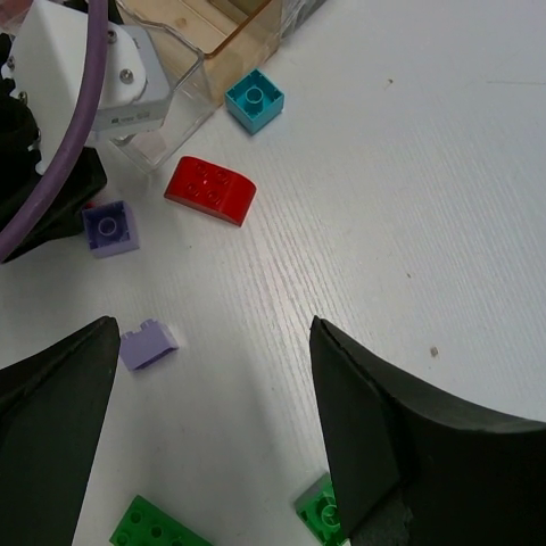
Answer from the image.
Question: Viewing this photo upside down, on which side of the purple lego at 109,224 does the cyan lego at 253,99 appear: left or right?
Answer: left

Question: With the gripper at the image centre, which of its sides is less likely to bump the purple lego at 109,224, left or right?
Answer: right

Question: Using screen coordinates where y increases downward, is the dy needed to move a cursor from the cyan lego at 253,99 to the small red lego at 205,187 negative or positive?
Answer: positive

